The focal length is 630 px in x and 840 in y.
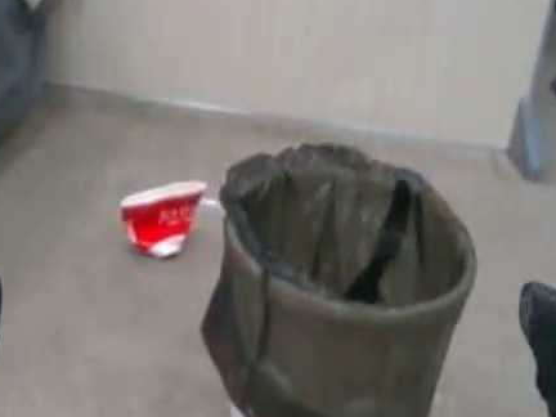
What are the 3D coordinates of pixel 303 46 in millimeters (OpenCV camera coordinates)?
(58, -286, 1582)

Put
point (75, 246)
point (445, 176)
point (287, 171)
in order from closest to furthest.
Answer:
1. point (287, 171)
2. point (75, 246)
3. point (445, 176)

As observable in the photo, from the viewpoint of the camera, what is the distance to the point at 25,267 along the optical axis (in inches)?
37.86

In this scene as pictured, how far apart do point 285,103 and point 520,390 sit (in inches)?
33.85

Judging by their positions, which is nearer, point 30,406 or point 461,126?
point 30,406

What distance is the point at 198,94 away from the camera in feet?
5.289

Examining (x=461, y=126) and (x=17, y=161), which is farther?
(x=461, y=126)

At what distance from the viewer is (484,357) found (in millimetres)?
975

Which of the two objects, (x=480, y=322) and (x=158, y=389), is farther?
(x=480, y=322)

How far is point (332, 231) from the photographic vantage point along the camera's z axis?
2.502 ft

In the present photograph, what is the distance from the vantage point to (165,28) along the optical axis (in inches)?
61.52

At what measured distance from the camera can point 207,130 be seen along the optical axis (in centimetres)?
151.6

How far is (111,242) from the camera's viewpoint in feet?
3.483

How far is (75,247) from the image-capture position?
102.8cm

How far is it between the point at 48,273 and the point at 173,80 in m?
0.719

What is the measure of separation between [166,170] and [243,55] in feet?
1.232

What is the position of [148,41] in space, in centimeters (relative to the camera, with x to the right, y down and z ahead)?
(-31.7, -30.5, 157.0)

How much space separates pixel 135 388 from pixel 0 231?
1.317 ft

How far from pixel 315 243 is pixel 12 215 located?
0.600 metres

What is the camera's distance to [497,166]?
1.588 metres

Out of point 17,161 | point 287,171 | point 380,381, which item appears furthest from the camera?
point 17,161

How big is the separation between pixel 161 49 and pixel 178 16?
7.4 centimetres

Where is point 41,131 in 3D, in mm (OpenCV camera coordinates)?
(-521, -129, 1371)
